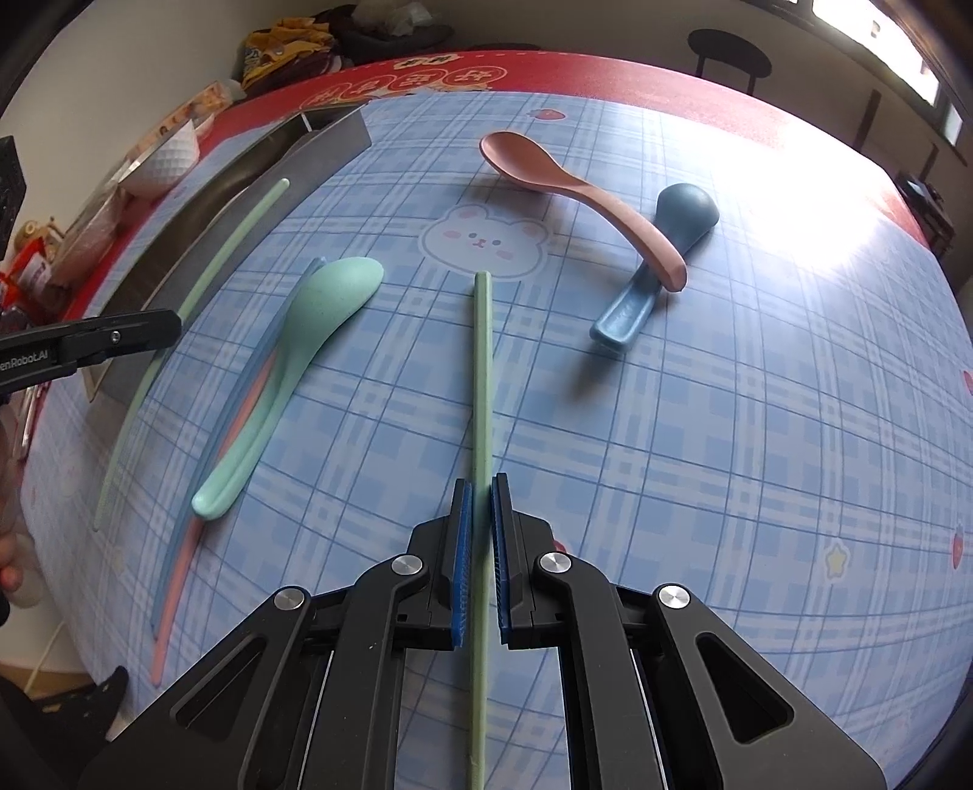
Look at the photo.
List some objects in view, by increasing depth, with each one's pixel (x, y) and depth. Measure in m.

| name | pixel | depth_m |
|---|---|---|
| blue spoon | [685, 212] | 0.153 |
| green spoon | [334, 293] | 0.154 |
| pink spoon | [517, 157] | 0.187 |

